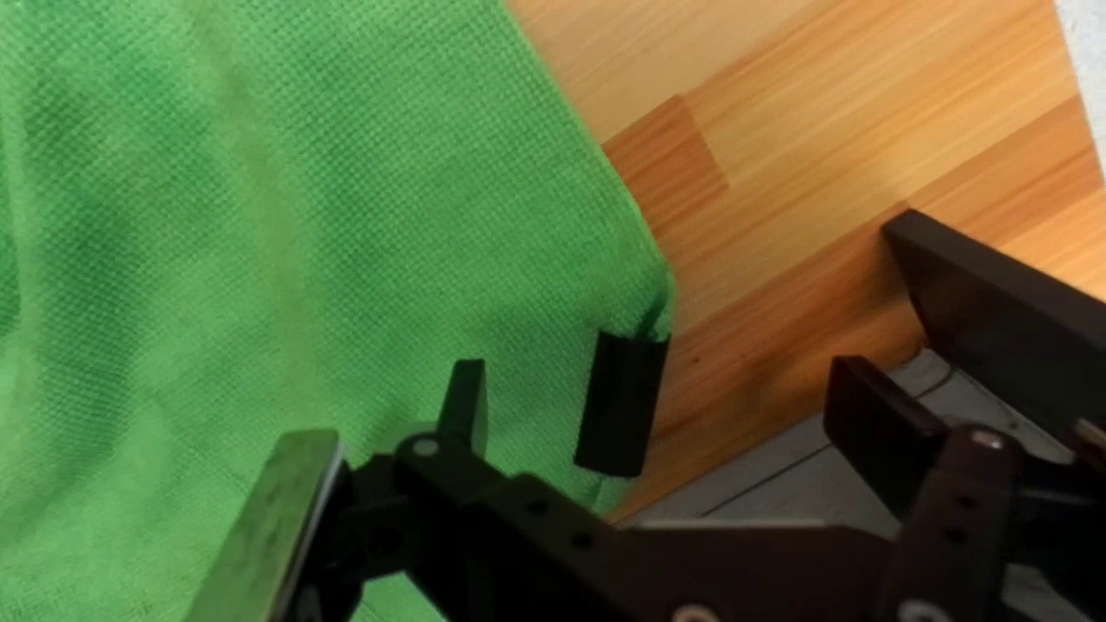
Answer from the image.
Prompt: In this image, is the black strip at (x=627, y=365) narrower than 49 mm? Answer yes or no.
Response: Yes

